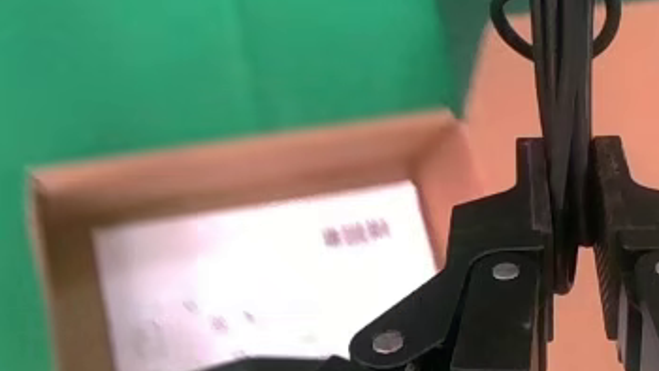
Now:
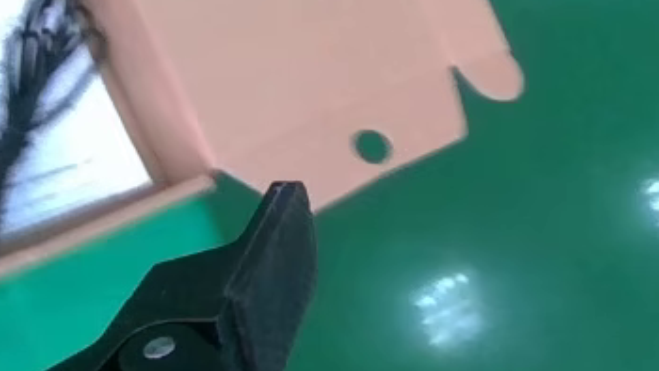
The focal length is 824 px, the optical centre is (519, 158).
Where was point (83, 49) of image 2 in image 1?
out of view
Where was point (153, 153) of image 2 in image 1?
out of view
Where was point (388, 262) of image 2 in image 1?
out of view
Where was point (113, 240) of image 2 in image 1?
out of view
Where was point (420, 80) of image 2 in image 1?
out of view
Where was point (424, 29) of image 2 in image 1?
out of view
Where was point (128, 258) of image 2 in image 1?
out of view
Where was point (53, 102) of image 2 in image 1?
out of view
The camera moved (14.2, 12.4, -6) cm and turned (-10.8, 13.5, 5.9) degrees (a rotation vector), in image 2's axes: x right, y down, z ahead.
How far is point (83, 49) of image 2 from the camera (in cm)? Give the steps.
Match in image 1: out of view, so can't triangulate
Depth ≈ 46.6 cm
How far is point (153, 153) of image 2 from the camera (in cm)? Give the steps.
Match in image 1: out of view, so can't triangulate
Depth ≈ 47.1 cm
